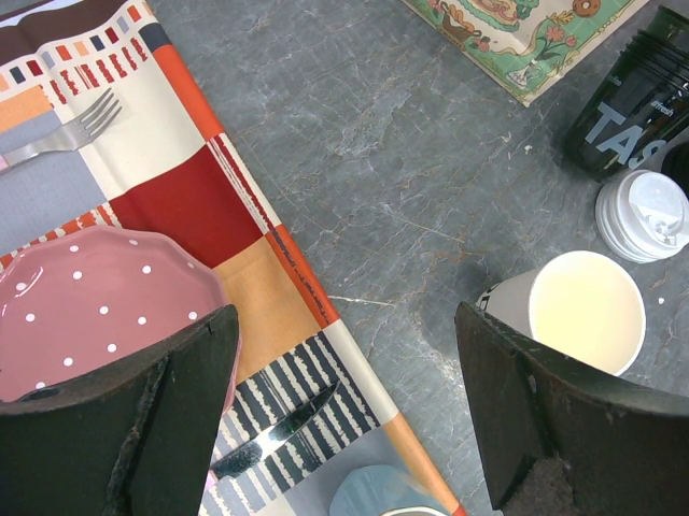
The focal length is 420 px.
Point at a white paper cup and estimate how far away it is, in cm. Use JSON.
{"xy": [577, 305], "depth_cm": 32.0}
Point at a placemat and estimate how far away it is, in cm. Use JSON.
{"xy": [166, 172], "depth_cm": 35.4}
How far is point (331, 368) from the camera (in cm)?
35.2
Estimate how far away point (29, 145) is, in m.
0.339
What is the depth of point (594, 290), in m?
0.298
